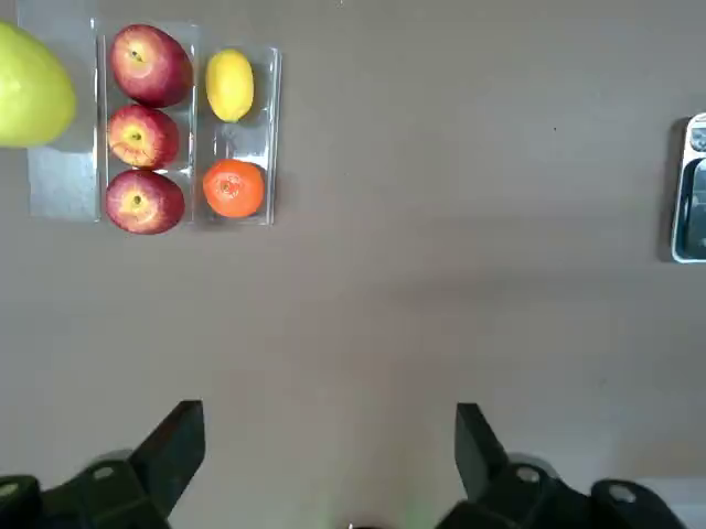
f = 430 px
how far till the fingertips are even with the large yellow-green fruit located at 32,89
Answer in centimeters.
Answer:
25.2 cm
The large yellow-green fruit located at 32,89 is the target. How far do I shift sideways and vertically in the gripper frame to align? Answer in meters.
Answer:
Left by 0.290 m and up by 0.185 m
